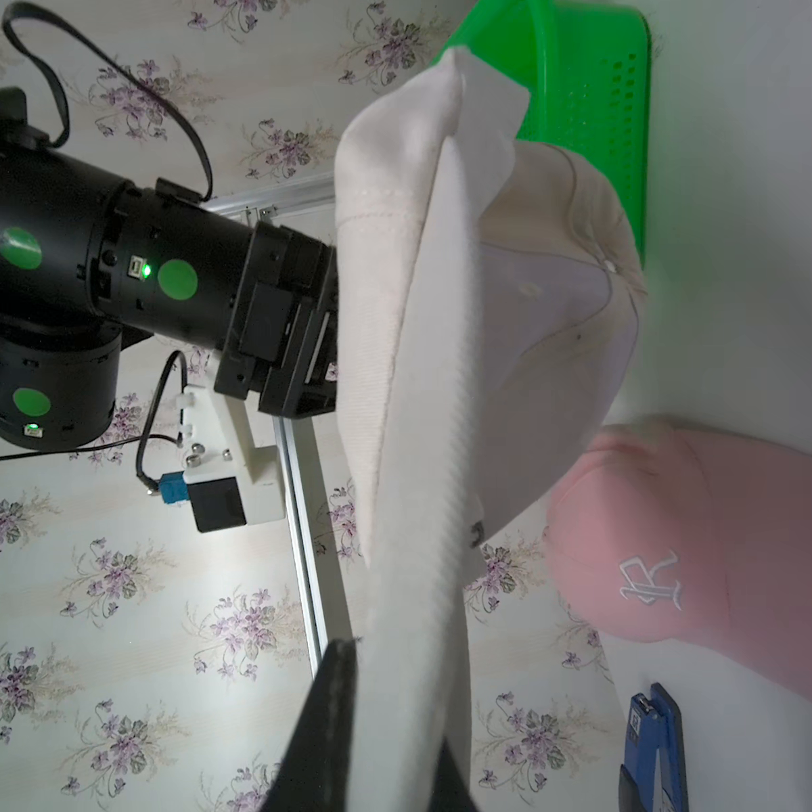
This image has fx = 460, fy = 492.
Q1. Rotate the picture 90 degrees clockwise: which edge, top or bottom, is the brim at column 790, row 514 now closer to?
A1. Bottom

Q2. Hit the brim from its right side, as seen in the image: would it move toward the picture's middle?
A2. Yes

